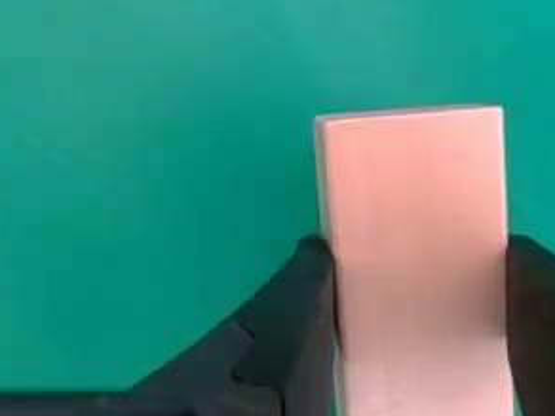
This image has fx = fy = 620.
Point to the pale tan wooden bar, then give the depth in mm. -> (413, 270), 97 mm
